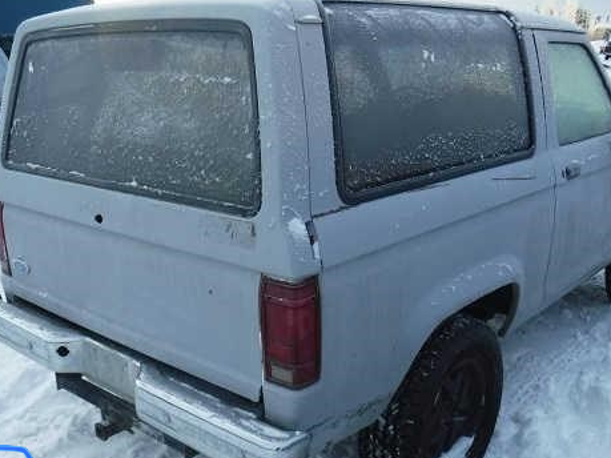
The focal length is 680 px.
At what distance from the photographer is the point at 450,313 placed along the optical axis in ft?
8.27

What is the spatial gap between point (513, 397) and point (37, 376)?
2562 millimetres

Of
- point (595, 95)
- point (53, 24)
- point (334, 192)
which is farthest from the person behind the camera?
point (595, 95)

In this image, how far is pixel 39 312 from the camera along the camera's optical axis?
2970mm

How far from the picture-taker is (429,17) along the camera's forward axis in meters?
2.65

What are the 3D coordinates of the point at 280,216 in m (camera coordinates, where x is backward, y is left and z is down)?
(-1.97, 0.07, -0.04)

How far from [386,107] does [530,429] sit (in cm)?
177

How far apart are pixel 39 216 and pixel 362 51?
4.82 ft

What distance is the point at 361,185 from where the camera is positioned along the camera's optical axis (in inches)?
86.3

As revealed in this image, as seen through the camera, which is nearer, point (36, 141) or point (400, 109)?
point (400, 109)

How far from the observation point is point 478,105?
2785mm

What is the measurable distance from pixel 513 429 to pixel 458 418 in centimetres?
55

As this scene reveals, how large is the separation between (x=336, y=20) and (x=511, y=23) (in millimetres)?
1228

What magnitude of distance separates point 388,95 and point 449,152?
1.27 feet

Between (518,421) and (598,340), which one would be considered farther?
(598,340)

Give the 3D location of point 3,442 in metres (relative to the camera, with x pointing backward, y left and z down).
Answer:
(-3.20, 1.41, 1.00)

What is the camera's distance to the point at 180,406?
219 cm

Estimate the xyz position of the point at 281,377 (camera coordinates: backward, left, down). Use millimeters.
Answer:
(-2074, 73, 454)

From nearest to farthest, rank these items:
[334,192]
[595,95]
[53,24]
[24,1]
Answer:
[334,192], [53,24], [595,95], [24,1]

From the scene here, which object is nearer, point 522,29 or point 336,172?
point 336,172

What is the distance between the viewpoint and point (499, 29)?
3.00 metres

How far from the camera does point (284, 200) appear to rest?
77.9 inches

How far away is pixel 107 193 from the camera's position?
2.43 meters
